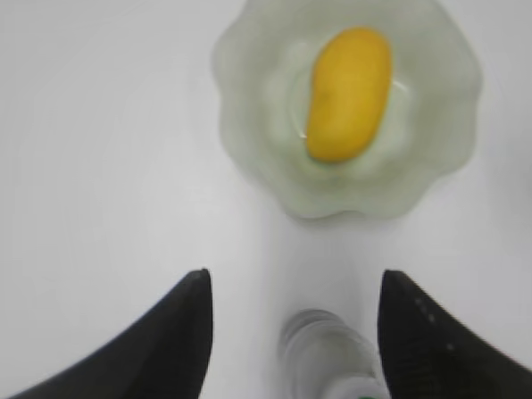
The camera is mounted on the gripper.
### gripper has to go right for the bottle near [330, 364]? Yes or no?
yes

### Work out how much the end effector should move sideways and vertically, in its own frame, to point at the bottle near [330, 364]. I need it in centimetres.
right by 1.9 centimetres, down by 8.9 centimetres

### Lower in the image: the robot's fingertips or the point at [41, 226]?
the robot's fingertips

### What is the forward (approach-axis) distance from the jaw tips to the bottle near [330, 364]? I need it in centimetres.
7.6 centimetres

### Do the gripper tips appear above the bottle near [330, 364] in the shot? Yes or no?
yes

